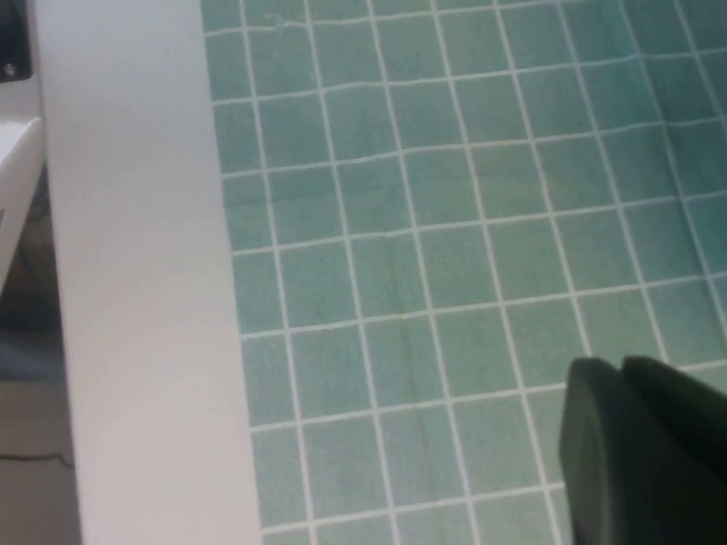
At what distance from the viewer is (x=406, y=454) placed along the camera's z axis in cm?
34.9

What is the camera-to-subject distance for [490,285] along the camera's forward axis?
15.01 inches

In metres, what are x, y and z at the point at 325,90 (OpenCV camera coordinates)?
(-0.017, -0.115, 0.415)

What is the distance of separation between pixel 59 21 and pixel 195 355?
0.748 ft

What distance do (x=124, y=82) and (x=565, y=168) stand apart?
0.27 m

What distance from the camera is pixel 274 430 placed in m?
0.35

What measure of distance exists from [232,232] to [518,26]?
225 millimetres

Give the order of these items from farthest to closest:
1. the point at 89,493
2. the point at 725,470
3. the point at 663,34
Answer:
the point at 663,34 > the point at 89,493 > the point at 725,470

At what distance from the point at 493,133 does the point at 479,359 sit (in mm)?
139

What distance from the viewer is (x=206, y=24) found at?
426 mm

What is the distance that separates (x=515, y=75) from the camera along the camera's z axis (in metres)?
0.43

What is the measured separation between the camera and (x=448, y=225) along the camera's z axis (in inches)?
15.41

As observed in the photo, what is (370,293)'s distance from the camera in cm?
37.6

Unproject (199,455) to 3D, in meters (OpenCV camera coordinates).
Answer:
(-0.077, 0.088, 0.344)

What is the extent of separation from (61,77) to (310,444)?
260mm

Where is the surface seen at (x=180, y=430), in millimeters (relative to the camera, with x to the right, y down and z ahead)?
(-88, 76, 348)

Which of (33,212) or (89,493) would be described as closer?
(89,493)

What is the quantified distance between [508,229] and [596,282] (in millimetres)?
57

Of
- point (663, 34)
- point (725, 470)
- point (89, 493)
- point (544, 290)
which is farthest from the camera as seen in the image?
point (663, 34)

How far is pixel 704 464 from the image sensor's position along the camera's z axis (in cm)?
8.0

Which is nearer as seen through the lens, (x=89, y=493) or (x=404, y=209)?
(x=89, y=493)

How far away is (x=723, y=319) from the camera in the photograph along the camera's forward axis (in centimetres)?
38.1
